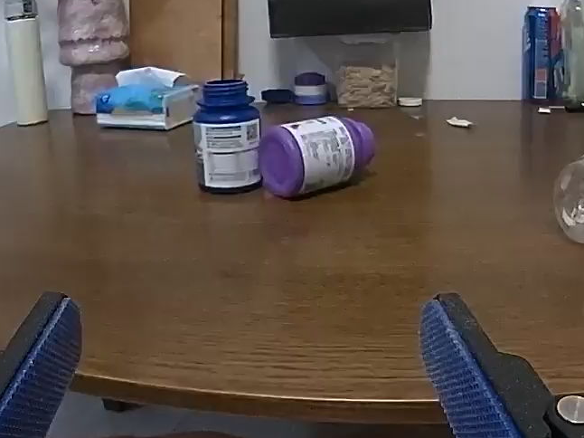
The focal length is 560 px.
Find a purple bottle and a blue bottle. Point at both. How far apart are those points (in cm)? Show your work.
Purple bottle: pixel (306, 157), depth ~ 46.4 cm
Blue bottle: pixel (226, 119), depth ~ 49.2 cm
Difference in the image plane ~ 7.6 cm
Depth difference = 49.2 - 46.4 = 2.8 cm
Straight-line distance = sqrt(difference in the image plane**2 + depth difference**2) = sqrt(7.6**2 + 2.8**2) = 8.1 cm
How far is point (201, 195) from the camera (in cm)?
50.7
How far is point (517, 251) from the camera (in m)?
0.35
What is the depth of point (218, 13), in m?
0.92
